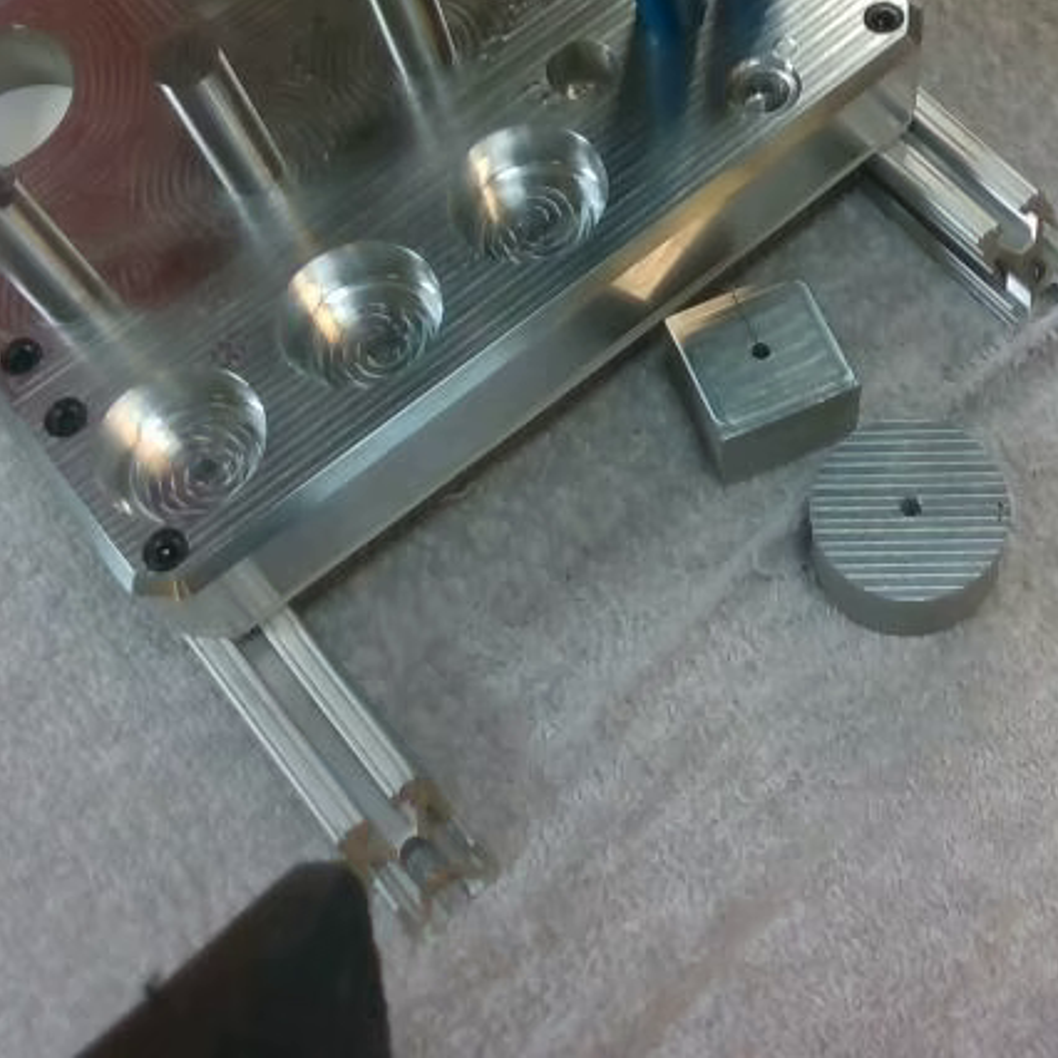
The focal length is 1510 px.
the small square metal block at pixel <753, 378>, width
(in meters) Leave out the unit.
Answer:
0.042
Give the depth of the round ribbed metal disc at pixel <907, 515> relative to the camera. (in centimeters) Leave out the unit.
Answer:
37.4
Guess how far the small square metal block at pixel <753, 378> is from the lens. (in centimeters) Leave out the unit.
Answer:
39.0
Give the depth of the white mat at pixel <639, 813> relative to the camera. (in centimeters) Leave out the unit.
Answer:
37.5
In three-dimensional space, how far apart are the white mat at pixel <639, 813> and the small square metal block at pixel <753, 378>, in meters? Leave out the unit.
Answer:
0.114
